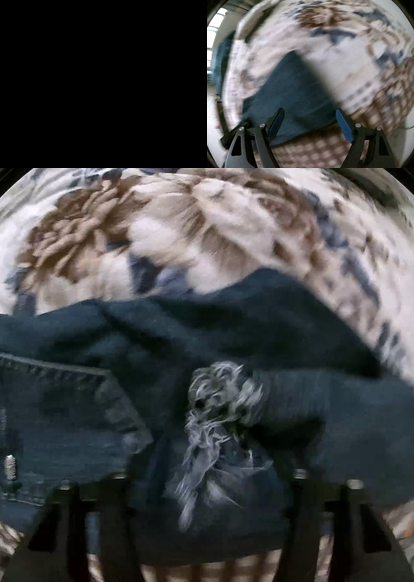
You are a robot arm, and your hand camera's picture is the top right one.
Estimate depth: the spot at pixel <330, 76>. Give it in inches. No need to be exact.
5 inches
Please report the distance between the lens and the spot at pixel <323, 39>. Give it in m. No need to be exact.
0.14 meters
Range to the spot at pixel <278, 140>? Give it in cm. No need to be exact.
16 centimeters
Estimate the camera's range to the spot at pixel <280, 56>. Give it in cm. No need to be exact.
17 centimeters
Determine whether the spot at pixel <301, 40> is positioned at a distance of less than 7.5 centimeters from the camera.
no
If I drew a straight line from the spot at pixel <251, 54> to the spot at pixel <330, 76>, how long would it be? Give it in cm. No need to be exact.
30 centimeters
